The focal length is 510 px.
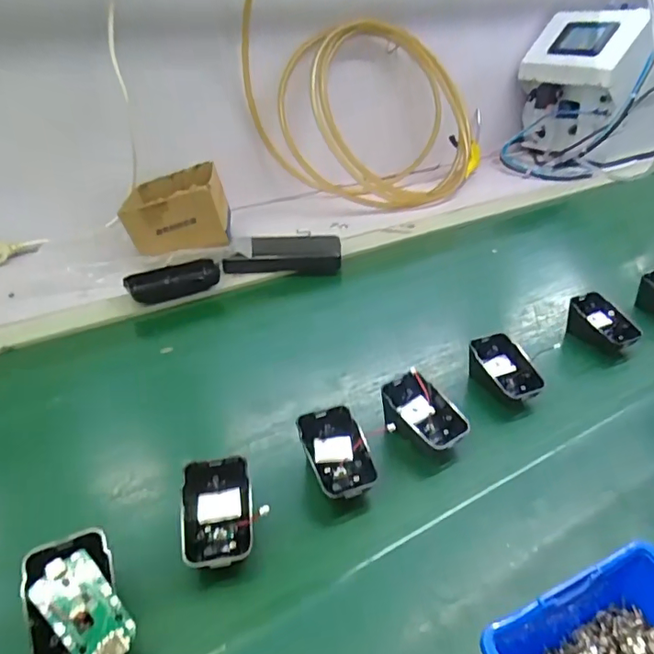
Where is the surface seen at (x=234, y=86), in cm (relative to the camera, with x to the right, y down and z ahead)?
(-17.2, -44.7, 95.6)

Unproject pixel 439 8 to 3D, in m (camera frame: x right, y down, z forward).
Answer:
(0.203, -0.575, 0.929)

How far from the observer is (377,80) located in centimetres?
96.8

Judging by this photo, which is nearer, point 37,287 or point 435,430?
point 435,430

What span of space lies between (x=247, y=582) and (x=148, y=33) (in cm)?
78.9

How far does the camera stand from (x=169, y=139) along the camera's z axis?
105.7 centimetres

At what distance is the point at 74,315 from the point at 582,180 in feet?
3.032

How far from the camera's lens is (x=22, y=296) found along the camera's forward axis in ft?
2.105

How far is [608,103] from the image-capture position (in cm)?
101.0

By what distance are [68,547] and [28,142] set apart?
676 mm

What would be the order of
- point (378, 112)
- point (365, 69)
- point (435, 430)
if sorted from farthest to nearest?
point (378, 112), point (365, 69), point (435, 430)

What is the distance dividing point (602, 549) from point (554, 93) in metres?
1.022

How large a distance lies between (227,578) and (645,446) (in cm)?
32.9

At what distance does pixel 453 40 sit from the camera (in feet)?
3.304

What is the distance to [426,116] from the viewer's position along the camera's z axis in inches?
43.83

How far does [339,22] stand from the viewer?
812mm

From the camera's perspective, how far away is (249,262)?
67.3cm

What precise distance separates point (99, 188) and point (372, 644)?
77.3 centimetres

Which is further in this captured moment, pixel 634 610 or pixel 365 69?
pixel 365 69

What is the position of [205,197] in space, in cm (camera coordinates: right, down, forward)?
(-15.9, -16.9, 67.0)

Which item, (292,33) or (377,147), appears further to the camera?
(377,147)

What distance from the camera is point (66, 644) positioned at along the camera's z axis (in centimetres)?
26.4

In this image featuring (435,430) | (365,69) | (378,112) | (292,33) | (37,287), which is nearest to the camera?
(435,430)
